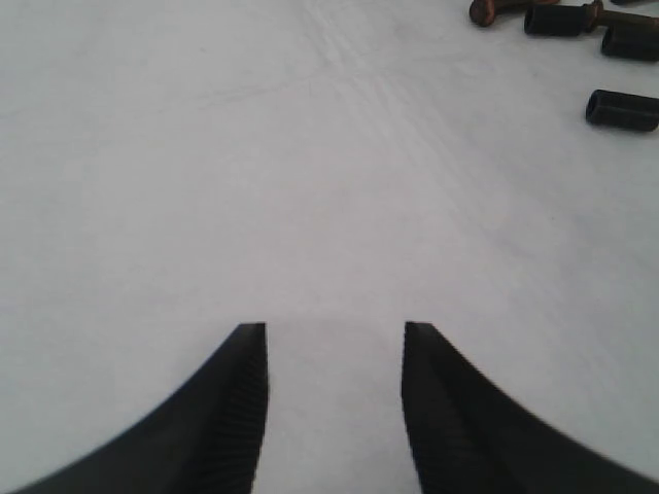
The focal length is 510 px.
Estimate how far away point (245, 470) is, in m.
0.095
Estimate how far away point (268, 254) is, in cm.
22.7
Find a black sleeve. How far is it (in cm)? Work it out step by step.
Position in the image: (622, 109)
Edge pixels: (620, 129), (625, 94)
Size in pixels = √((625 − 620)² + (129 − 94)²) = 35 px
Physical size ≈ 1.8 cm
Distance = focal length × physical size / size in pixels = 510 × 1.8 / 35 = 26.2 cm
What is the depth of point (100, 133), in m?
0.272
